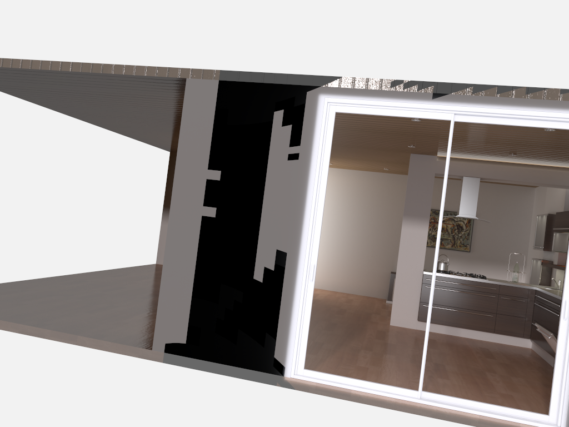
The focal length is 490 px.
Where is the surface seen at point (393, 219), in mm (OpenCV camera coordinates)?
(2339, 138, 10611)

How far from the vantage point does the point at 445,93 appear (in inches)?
170

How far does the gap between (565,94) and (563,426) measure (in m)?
2.72

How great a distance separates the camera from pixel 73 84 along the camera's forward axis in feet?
18.9

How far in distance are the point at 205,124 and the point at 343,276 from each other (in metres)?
6.73

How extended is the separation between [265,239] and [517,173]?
464cm

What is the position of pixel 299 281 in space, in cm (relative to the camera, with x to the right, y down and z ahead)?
(14, 62, 454)

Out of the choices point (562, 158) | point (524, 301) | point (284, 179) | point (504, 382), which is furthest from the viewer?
point (524, 301)

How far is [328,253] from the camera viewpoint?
10898 mm

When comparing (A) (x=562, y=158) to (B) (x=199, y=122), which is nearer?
(B) (x=199, y=122)

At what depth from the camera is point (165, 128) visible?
27.2 ft

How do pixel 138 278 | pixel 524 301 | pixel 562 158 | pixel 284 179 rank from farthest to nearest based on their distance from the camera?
1. pixel 138 278
2. pixel 524 301
3. pixel 562 158
4. pixel 284 179

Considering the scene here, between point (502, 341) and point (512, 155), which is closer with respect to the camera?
point (512, 155)

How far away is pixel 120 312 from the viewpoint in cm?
627

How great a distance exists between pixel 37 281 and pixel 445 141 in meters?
6.40

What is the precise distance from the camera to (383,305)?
9651 millimetres

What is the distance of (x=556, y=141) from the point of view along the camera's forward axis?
5631 mm

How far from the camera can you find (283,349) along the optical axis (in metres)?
4.55

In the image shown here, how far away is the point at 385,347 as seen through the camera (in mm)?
6153

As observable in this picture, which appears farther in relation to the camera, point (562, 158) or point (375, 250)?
point (375, 250)

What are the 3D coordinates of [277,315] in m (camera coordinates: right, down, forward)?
(-0.06, 0.95, 4.57)

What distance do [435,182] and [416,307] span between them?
3.72 m

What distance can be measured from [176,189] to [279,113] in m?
1.25
